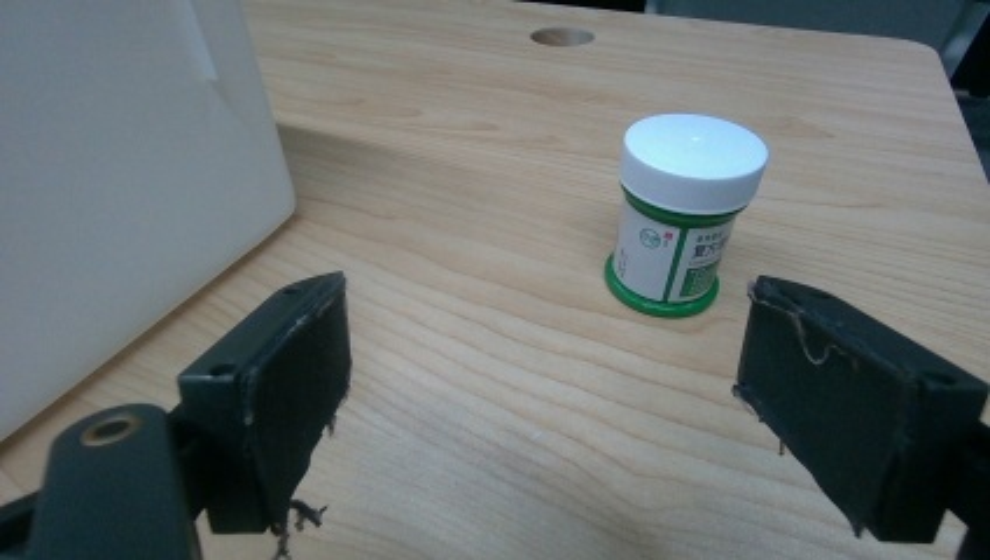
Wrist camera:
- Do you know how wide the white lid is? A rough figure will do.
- I'd put it at 0.04 m.
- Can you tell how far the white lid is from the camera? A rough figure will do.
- Estimated at 0.14 m.
